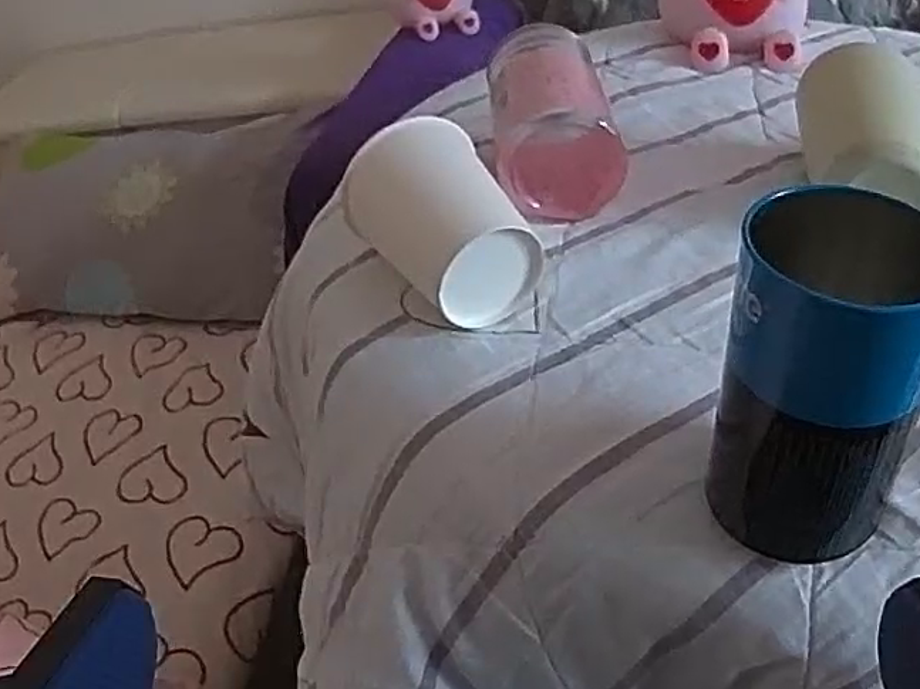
The real width of the white cup near [424, 195] is roughly 58 millimetres.
The longest measurement of the white cup near [424, 195] is around 102 millimetres.
The distance between the lens and the blue cup near [873, 273] is 251 millimetres.
